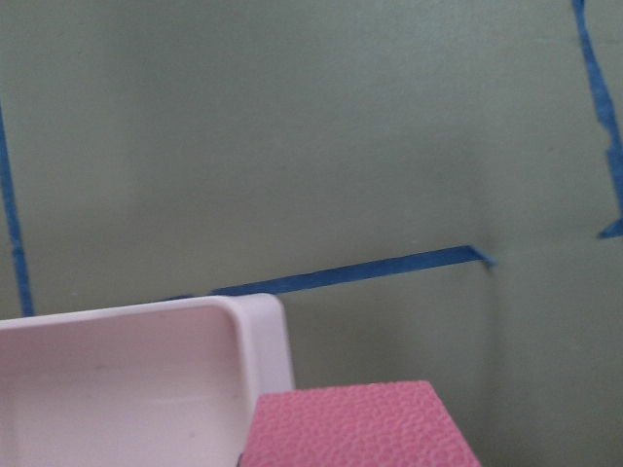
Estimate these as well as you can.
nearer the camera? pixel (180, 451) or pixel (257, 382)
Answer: pixel (257, 382)
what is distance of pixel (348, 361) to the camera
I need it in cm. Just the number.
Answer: 28.5
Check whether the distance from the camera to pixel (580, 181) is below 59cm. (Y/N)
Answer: Y.
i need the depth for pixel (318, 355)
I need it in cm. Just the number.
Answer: 28.8
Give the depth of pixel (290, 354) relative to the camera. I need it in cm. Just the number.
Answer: 29.1
